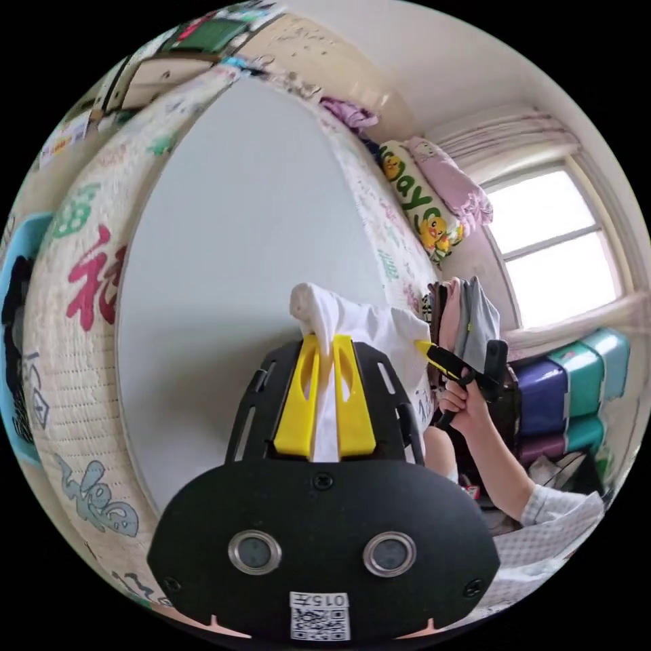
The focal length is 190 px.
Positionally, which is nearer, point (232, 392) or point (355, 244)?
point (232, 392)

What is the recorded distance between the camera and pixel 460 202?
0.827 metres

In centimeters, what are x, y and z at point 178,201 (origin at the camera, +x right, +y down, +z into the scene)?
(-17.9, -15.6, 15.2)

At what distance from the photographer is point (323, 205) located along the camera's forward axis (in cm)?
36.4

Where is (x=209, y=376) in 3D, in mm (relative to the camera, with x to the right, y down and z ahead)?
(-107, 40, 153)

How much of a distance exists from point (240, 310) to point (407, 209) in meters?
1.369

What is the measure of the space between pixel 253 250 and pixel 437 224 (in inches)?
49.03

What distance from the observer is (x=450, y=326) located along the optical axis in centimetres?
59.0

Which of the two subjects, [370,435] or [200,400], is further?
[200,400]

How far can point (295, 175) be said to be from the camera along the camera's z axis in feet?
1.058

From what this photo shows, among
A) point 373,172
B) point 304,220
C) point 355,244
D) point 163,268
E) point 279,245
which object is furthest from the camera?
point 373,172

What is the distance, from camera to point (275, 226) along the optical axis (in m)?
0.254

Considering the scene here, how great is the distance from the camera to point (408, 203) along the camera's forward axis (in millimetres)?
1051

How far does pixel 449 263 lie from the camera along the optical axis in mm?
1467

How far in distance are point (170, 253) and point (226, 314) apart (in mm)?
90

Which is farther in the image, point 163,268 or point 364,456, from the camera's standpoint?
point 163,268

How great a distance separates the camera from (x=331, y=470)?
0.159 feet

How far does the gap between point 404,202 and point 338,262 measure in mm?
1175

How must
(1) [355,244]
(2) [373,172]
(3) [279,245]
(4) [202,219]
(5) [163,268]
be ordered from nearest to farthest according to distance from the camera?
(5) [163,268] → (4) [202,219] → (3) [279,245] → (1) [355,244] → (2) [373,172]

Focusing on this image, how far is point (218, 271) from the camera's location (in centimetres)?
18.1

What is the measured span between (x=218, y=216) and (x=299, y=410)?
0.245 m

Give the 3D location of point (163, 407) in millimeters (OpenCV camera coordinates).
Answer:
(-136, 63, 116)

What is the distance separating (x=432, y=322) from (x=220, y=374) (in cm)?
69.0
